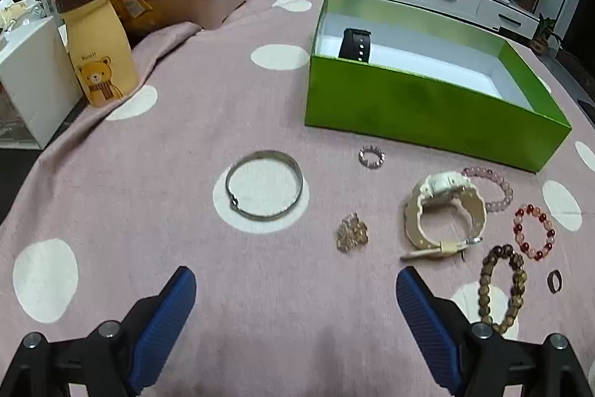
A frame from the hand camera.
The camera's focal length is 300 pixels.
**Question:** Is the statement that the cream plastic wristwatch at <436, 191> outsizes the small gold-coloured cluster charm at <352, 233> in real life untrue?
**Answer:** no

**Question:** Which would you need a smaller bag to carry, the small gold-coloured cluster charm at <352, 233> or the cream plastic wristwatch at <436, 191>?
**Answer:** the small gold-coloured cluster charm

